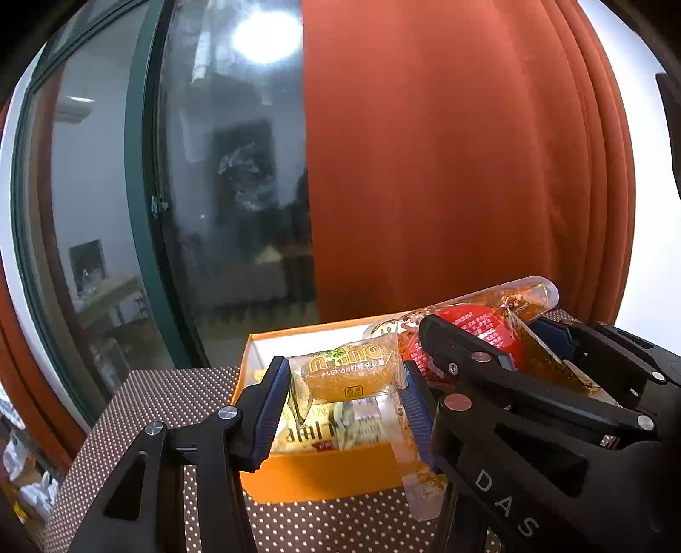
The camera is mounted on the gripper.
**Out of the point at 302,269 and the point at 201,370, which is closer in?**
the point at 201,370

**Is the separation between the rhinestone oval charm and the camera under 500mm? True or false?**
not in the image

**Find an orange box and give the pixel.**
323,472

